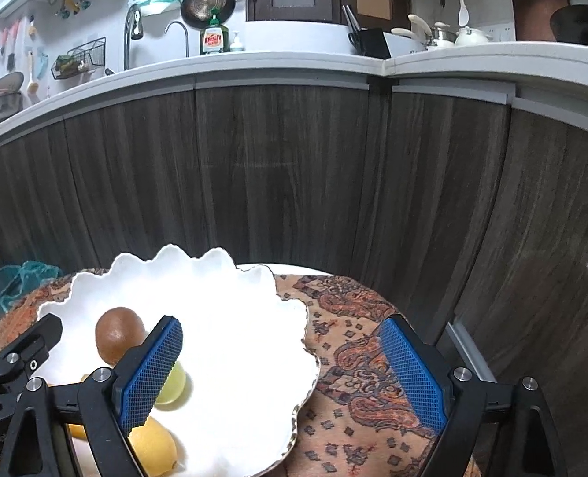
- Work out how far pixel 271,113 is from the camera's viewpoint. [inches]
= 22.0
- Which one is deeper in the image, pixel 409,52 or pixel 167,267?
= pixel 409,52
- between pixel 443,143 and pixel 491,96 which is further from camera
= pixel 443,143
- Please tell me the depth of pixel 325,371 as seen from the camera. [inches]
= 9.5
- What's the depth to pixel 291,218 in inches?
= 27.2
- Kindly provide the distance between pixel 491,96 and pixel 291,218. [inches]
= 21.1
